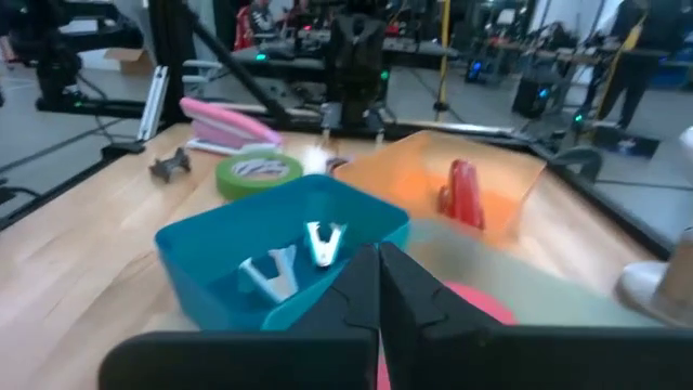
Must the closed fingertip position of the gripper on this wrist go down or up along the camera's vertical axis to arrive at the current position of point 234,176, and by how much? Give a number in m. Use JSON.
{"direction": "up", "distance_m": 0.047}

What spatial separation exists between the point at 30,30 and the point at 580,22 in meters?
4.699

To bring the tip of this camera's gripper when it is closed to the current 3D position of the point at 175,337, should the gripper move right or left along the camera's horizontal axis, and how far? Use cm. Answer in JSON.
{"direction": "left", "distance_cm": 2.7}

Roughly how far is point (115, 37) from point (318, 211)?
776mm

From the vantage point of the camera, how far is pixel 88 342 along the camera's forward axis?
0.252 m

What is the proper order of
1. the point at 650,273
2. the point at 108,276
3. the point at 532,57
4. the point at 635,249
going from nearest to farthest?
the point at 108,276
the point at 650,273
the point at 635,249
the point at 532,57

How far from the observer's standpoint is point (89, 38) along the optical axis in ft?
2.445

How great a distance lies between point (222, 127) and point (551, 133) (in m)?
2.671

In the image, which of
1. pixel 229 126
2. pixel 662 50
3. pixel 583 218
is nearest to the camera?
pixel 583 218

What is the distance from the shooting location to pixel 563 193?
556 millimetres

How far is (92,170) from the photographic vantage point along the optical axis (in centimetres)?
49.8

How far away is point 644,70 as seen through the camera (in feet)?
10.189

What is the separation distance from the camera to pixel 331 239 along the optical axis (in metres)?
0.360

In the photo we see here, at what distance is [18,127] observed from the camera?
9.014 ft

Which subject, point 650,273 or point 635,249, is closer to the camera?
point 650,273

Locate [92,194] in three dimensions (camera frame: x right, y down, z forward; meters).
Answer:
(-0.316, -0.004, 0.438)

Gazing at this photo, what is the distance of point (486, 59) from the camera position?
431.0 centimetres

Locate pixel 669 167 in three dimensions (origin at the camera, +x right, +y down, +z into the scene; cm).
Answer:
(304.6, -28.1, 324.6)

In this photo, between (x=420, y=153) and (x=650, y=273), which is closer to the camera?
(x=650, y=273)

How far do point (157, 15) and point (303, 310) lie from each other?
0.626m

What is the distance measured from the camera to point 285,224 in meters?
0.365

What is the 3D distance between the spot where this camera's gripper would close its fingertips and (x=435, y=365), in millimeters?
54

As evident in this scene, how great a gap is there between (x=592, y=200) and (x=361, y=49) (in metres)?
0.410

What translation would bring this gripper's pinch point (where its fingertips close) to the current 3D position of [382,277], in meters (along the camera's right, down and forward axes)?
(-0.001, 0.000, -0.027)

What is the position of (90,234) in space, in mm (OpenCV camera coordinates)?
(-266, 39, 366)

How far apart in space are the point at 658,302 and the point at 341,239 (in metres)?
0.299
